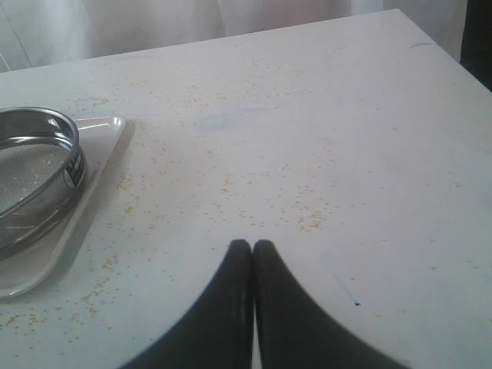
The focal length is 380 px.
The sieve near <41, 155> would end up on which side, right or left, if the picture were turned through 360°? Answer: Left
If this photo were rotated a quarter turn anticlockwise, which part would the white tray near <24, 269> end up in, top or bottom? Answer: Bottom
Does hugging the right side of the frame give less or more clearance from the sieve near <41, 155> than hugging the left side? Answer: More
